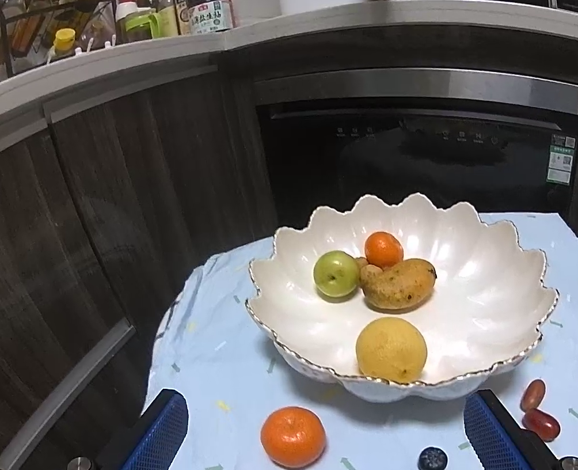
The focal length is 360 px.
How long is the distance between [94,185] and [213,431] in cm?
36.7

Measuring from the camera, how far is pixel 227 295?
1.352ft

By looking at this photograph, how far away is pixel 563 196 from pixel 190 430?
0.63 m

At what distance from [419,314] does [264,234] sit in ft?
1.75

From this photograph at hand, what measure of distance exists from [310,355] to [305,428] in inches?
3.14

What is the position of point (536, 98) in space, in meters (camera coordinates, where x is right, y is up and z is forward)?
(0.370, 0.233, 0.423)

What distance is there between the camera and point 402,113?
0.55m

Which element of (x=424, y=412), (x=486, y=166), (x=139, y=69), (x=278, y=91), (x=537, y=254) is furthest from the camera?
(x=278, y=91)

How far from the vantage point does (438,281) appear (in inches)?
14.22

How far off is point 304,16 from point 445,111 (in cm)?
27.9

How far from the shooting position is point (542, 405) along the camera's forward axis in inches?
8.10

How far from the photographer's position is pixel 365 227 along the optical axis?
0.42 metres

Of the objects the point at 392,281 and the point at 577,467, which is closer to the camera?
the point at 577,467

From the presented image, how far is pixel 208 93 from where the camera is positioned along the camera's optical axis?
62.3 centimetres

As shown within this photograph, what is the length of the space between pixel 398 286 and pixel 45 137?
45.4 centimetres

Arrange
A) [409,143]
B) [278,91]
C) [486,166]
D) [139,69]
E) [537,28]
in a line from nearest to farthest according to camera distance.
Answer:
[537,28], [139,69], [486,166], [409,143], [278,91]

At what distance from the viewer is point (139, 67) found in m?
0.47

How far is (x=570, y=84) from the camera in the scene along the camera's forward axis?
0.38m

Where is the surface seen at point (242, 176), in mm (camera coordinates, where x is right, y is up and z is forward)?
(-100, 125, 743)

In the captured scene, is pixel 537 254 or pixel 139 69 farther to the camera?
pixel 139 69

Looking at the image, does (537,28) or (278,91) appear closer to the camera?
(537,28)

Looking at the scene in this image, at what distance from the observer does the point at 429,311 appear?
0.33 meters

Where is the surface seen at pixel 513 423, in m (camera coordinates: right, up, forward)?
(0.061, -0.050, 0.072)
